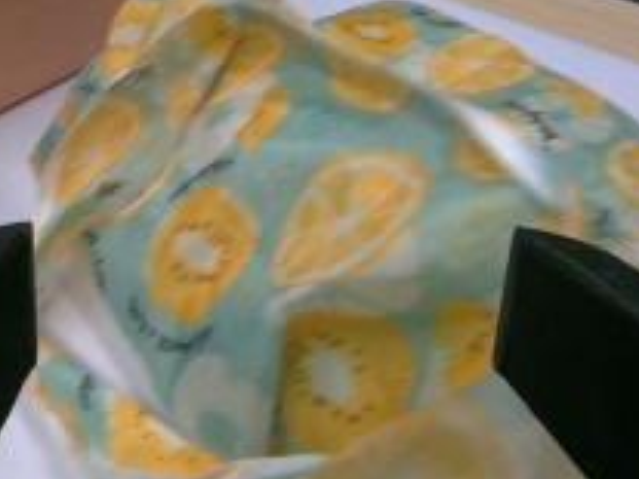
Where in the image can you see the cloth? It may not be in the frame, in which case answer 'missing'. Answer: [319, 245]
